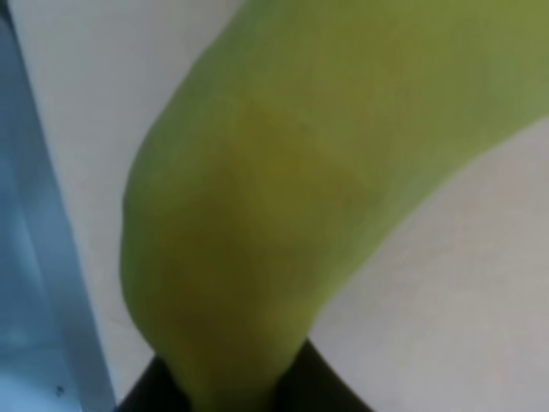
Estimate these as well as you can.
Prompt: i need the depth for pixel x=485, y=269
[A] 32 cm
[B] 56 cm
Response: [A]

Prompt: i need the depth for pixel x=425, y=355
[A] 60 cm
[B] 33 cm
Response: [B]

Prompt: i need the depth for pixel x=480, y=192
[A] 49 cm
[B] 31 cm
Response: [B]

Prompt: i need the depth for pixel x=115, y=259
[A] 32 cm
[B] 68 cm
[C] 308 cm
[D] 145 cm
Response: [A]

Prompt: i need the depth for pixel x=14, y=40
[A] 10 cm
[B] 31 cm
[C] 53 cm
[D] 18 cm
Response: [B]

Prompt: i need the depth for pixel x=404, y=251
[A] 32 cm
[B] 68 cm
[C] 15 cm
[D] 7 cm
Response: [A]

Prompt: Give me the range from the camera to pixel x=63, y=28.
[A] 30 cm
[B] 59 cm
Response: [A]

